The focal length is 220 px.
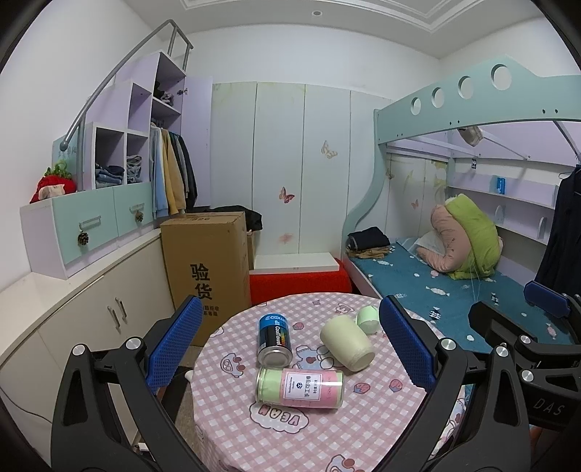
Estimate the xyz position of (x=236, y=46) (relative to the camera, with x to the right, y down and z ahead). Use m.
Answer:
(-0.486, -1.656, 1.410)

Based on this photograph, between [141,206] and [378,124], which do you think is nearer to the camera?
[141,206]

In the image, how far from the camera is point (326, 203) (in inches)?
72.36

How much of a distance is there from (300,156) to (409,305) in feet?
4.408

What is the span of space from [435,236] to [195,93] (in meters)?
2.232

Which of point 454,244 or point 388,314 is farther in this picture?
point 454,244

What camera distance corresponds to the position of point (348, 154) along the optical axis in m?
1.749

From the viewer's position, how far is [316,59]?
151.5 cm

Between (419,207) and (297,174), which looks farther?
(419,207)

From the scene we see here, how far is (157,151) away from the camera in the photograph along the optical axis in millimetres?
1093

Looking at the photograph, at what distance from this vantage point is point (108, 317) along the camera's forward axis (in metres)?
0.582

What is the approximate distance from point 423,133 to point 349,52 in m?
1.205

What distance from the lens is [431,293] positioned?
110.6cm

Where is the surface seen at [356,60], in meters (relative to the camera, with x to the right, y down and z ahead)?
(0.608, -1.608, 1.535)

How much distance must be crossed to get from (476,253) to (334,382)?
1.494 meters

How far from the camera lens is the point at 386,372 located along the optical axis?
1.126 feet

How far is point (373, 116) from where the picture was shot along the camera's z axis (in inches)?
66.04

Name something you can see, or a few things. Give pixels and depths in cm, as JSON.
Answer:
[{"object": "small green cup", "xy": [368, 318], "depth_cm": 45.7}, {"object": "red bench", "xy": [298, 281], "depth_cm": 156.3}, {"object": "cardboard box", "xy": [209, 261], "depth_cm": 111.7}, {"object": "green-pink jar", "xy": [300, 387], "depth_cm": 27.1}, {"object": "cream cup", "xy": [347, 342], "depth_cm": 36.5}, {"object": "blue can", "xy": [274, 340], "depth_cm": 37.9}]
